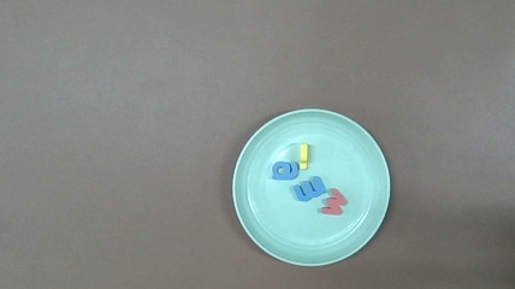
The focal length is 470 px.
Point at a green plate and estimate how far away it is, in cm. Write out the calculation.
Pixel: (283, 218)
Endpoints: (232, 187), (390, 187)
Span in the image = 390 - 232 = 158 px
Physical span ≈ 20.0 cm
Depth = focal length · physical span / span in the image = 470 · 20.0 / 158 = 59.5 cm
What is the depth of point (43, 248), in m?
0.618
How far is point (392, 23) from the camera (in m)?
0.595
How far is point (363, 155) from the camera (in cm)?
60.0
